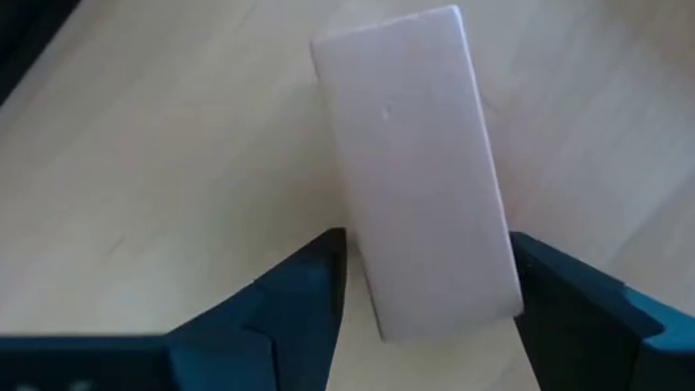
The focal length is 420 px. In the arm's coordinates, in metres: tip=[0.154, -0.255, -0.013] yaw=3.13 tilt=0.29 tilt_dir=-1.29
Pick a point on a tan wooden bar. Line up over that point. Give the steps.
Tan wooden bar: at (418, 173)
Spot straight below the gripper: (432, 246)
Gap right in the picture ≈ -0.003 m
Gap up in the picture ≈ 0.021 m
Picture right, in the arm's axes = (cos(yaw), sin(yaw)) = (cos(3.13), sin(3.13)) = (-1.000, 0.012)
Picture up, in the arm's axes = (-sin(yaw), cos(yaw)) = (-0.012, -1.000)
Move = gap right * picture right + gap up * picture up = -0.003 * (-1.000, 0.012) + 0.021 * (-0.012, -1.000) = (0.003, -0.021) m
Target = tip + move = (0.154, -0.255) + (0.003, -0.021) = (0.157, -0.276) m
Distance to move = sqrt(0.003^2 + (-0.021)^2) = 0.021 m
Lined up to begin with (within 0.02 m)? 0.021 >= 0.02, so no
